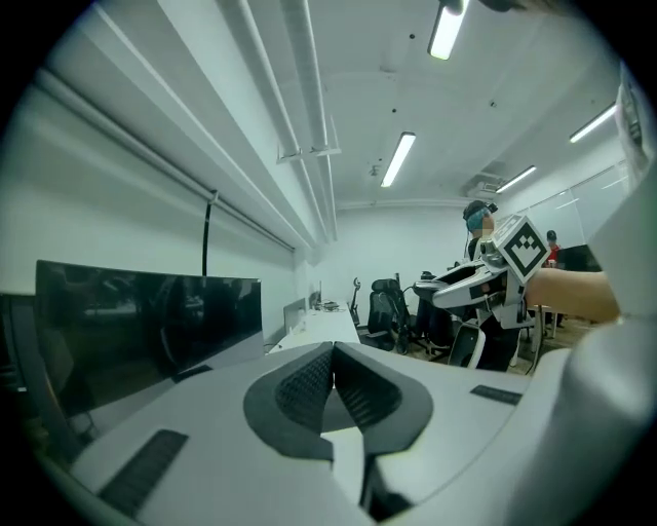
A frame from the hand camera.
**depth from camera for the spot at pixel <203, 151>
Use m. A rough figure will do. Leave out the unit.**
0.52

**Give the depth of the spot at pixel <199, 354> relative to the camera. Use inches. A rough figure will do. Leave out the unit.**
11

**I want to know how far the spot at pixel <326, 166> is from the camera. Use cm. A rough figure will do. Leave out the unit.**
108

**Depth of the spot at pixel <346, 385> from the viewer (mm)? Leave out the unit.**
86

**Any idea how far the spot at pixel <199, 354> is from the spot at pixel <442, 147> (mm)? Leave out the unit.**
3885

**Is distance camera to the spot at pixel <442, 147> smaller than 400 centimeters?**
yep

